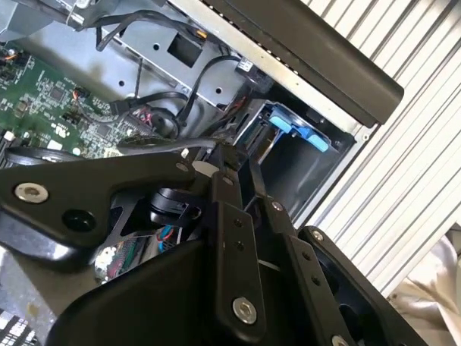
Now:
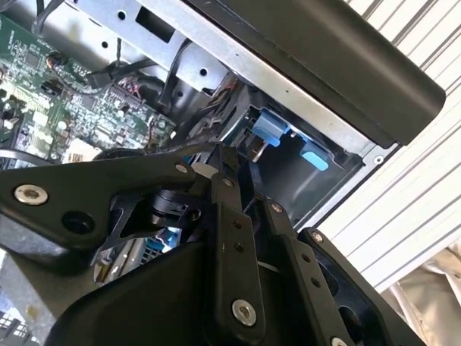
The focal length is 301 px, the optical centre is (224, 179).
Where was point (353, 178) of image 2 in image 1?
[347, 156]
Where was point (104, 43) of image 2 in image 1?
[121, 82]
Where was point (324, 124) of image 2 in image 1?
[324, 109]
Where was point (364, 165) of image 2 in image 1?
[355, 142]
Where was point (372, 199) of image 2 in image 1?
[352, 217]
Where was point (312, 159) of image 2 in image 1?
[316, 141]
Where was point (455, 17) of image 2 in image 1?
[392, 66]
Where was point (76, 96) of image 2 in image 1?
[92, 126]
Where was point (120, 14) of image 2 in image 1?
[155, 46]
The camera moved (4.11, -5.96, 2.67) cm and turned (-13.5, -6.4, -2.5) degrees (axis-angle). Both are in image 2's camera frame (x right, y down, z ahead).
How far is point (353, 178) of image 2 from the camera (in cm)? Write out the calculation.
In image 1: (347, 156)
Lens distortion: small
Without the rotation = (347, 156) rotated by (13.5, 6.4, 2.5) degrees = (398, 85)
Disparity in y = 85 - 178 = -93 px
Pixels from centre = 85 - 179 = -94 px
Depth = (focal length * move down - pixels from centre * move ahead) / disparity = (301 * (-5.96) - (-94) * 2.67) / (-93) = (-1793.96 - (-250.98)) / (-93) = -1542.98 / (-93) = 16.6 cm
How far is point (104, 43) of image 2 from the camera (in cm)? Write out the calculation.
In image 1: (121, 82)
Lens distortion: small
Without the rotation = (121, 82) rotated by (13.5, 6.4, 2.5) degrees = (154, -4)
Disparity in x = 154 - 104 = 50 px
Pixels from centre = 154 - 224 = -70 px
Depth = (focal length * move right - pixels from centre * move ahead) / disparity = (301 * 4.11 - (-70) * 2.67) / 50 = (1237.11 - (-186.9)) / 50 = 1424.01 / 50 = 28.5 cm
